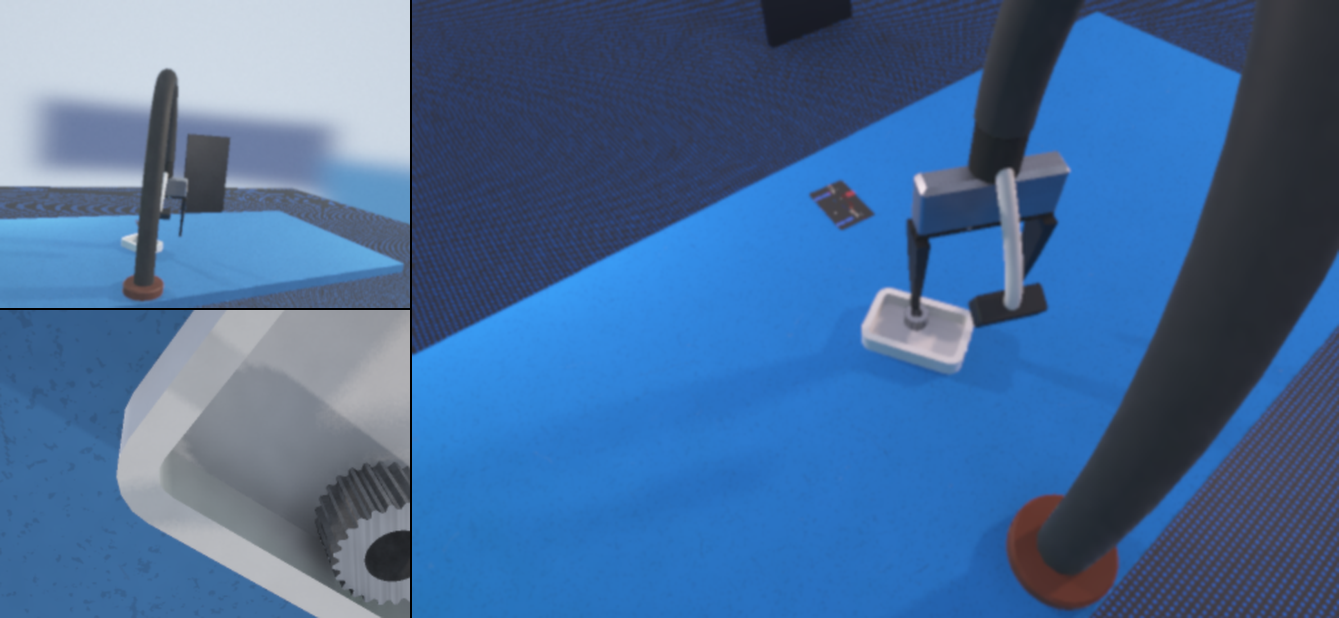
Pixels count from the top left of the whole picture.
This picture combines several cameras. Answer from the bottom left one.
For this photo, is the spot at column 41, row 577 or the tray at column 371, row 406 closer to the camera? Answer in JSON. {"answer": "tray at column 371, row 406"}
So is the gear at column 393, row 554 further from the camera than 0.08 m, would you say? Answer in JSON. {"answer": true}
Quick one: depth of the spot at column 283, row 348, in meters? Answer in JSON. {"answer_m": 0.119}
